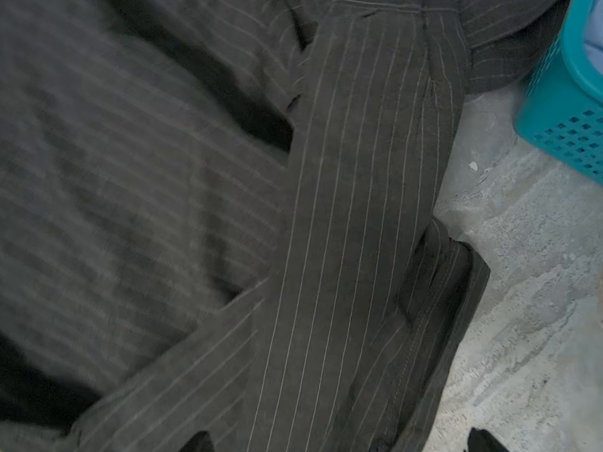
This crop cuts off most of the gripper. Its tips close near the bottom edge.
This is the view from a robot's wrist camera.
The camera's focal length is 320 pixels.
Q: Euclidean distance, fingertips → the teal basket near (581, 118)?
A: 0.282 m away.
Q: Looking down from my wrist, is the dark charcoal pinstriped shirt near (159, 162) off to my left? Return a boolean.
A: True
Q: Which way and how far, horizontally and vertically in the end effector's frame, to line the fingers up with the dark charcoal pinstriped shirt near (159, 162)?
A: Move the gripper 0.114 m to the left and 0.048 m up.
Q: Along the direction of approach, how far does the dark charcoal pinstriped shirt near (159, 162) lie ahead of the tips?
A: Close to 0.158 m.
